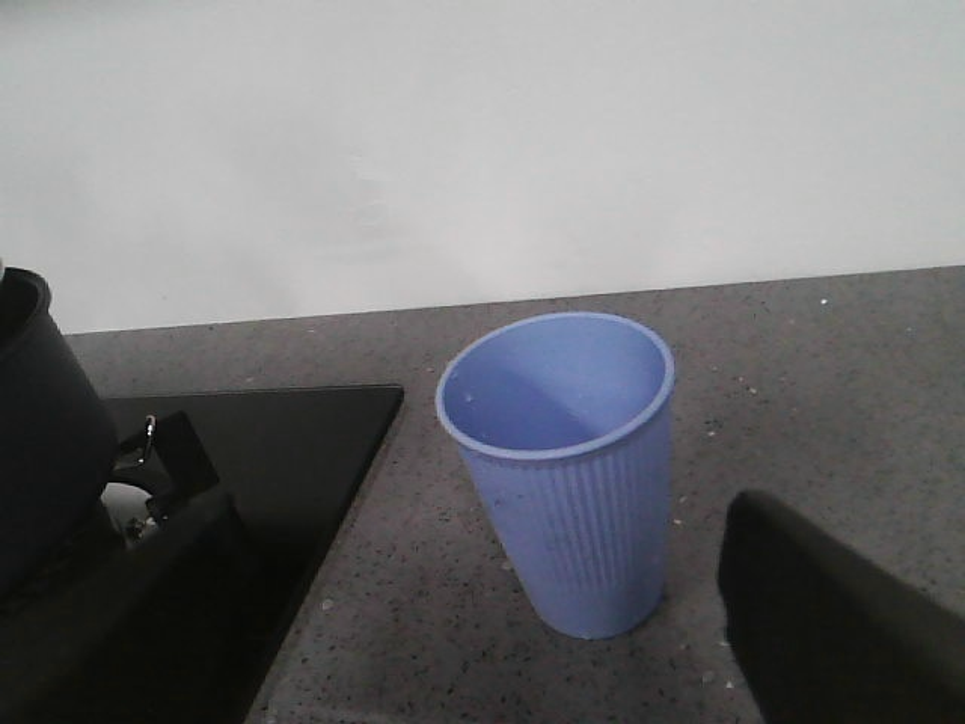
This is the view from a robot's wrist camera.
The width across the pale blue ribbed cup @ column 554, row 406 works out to 68 mm.
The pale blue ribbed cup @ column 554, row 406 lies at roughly 299 mm from the camera.
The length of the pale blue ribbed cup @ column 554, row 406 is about 120 mm.
